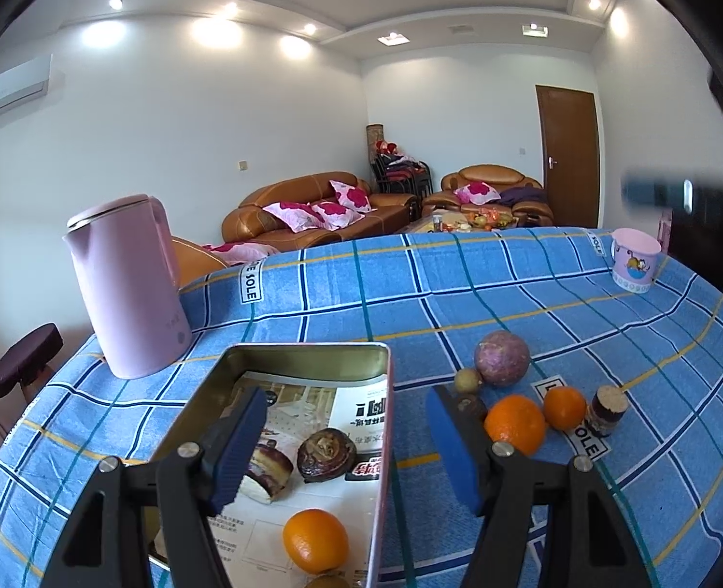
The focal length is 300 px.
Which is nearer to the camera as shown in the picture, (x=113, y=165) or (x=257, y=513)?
(x=257, y=513)

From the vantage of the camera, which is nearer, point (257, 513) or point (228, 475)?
point (228, 475)

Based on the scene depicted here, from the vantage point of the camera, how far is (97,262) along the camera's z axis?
0.229m

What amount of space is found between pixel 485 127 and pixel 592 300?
4099 millimetres

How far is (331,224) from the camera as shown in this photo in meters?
2.441

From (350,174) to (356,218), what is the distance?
119.8cm

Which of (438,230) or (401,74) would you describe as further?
(401,74)

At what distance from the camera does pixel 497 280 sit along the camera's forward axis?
1.338 ft

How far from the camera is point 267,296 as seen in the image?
40.2 centimetres

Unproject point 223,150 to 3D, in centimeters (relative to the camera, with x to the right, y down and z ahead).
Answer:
(-119.2, -130.2, 219.8)

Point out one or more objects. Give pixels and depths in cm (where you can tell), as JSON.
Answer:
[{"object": "pink cartoon mug", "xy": [636, 260]}, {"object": "smaller orange", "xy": [565, 407], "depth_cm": 16.9}, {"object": "pink kettle", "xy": [129, 287], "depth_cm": 26.2}, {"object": "dark wrinkled fruit", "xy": [326, 453], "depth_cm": 16.7}, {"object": "large purple round fruit", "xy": [502, 359], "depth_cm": 21.5}, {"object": "open metal tin", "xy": [305, 355], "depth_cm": 24.8}]

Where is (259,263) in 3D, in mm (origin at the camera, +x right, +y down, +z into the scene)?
(-154, -47, 426)

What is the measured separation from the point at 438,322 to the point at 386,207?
118.74 inches

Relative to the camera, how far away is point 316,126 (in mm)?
3165

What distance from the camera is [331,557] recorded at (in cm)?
10.2

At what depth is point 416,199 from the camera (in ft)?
11.646

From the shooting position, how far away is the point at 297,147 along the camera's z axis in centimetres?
295.8

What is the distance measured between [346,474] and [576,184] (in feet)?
14.809
